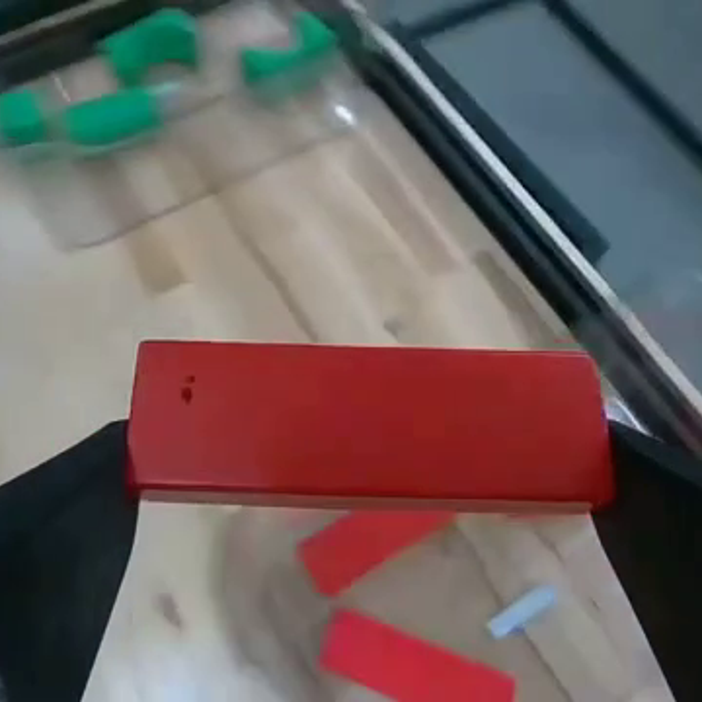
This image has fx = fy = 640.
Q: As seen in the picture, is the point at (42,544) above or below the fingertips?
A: In the picture, the point at (42,544) is below the fingertips.
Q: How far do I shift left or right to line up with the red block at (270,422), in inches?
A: Estimate: 0.7 inches to the left.
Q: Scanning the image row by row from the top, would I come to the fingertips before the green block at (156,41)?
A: No.
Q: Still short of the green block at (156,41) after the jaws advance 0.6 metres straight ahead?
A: No.
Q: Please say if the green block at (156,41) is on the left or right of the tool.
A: Left, no doubt.
